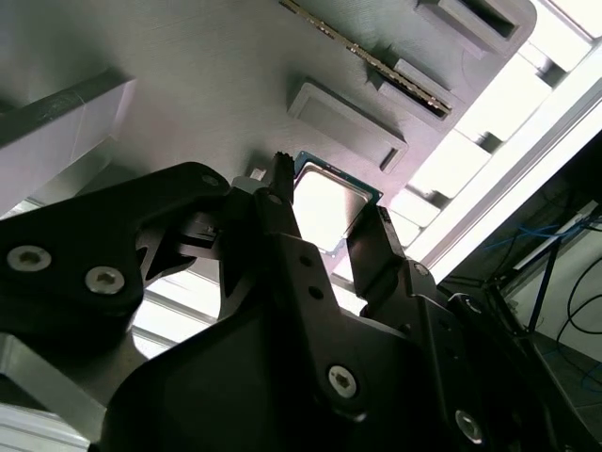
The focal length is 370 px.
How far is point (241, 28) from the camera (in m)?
0.160
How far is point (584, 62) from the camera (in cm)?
17.1
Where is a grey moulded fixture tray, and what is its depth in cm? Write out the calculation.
Pixel: (318, 107)
Endpoints: (296, 95), (401, 158)
Size in the image = √((401 − 296)² + (158 − 95)²) = 122 px
Physical size ≈ 5.8 cm
Depth = focal length × physical size ÷ size in the image = 370 × 5.8 ÷ 122 = 17.6 cm
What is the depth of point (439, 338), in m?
0.086
